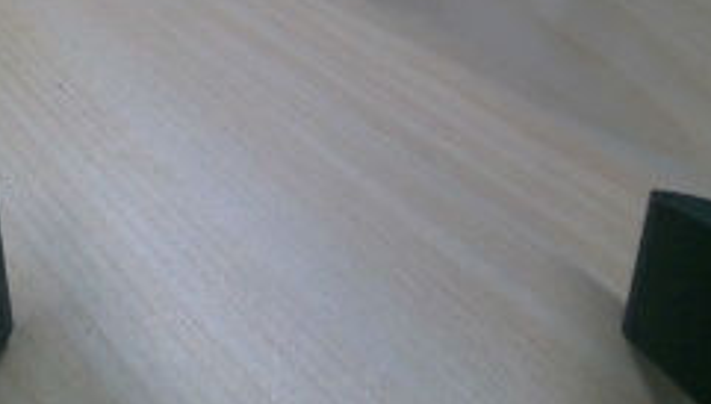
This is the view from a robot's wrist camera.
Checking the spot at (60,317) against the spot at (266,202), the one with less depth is the spot at (60,317).
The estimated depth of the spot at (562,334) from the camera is 0.148 meters.
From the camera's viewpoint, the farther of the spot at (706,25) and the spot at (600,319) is the spot at (706,25).
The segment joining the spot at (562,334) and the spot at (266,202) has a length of 0.073 meters.
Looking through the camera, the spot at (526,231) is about 0.165 meters away.
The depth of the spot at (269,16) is 0.203 meters.
